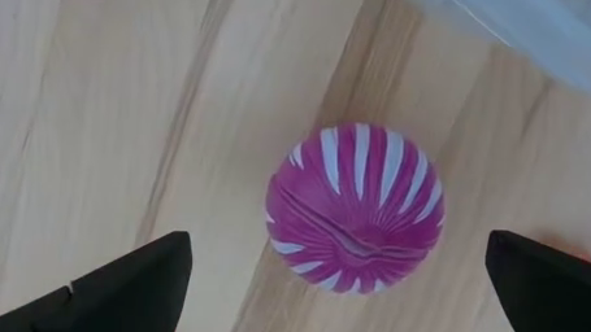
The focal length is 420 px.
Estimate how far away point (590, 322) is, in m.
0.073
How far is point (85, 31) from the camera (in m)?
0.144
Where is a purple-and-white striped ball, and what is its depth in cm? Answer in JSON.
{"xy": [355, 193], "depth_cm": 12.3}
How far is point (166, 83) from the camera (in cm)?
14.8
